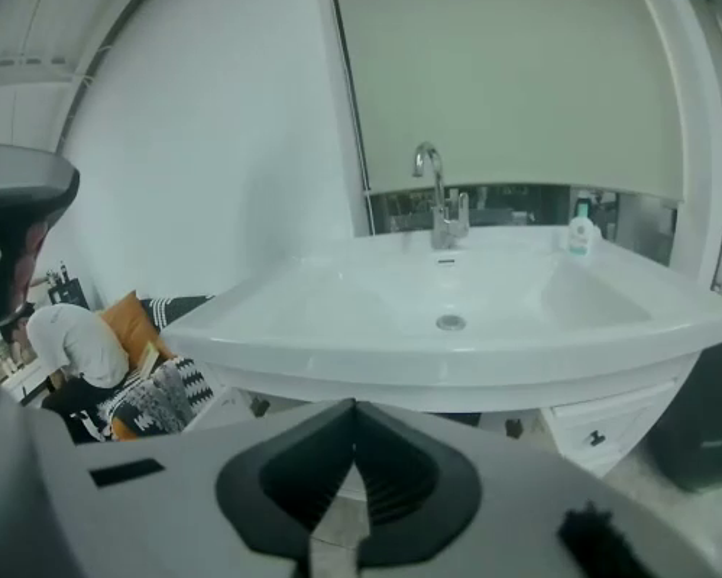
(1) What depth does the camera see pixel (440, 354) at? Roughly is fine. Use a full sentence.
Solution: Pixel (440, 354) is at a depth of 20cm.
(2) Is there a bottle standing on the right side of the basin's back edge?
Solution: Yes, a small bottle with a greenish top stands there.
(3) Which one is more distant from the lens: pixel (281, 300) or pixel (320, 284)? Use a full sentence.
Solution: Between pixel (281, 300) and pixel (320, 284), the greater distance from the camera belongs to pixel (320, 284).
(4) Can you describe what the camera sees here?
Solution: A wide-angle view shows a white room with furniture and fixtures beyond a gripper at the bottom edge. A large white basin with a chrome tap stands in front of a pale, greenish-grey blind. On the left, someone in a white top is bent over near an orange cushion and black-and-white patterned fabric.
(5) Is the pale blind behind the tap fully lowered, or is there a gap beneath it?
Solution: It is mostly lowered, with a gap left beneath it.
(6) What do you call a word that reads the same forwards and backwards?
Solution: It is called a palindrome.
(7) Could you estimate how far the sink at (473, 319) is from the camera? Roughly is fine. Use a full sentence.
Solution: The camera is separated from the sink at (473, 319) by 44cm.
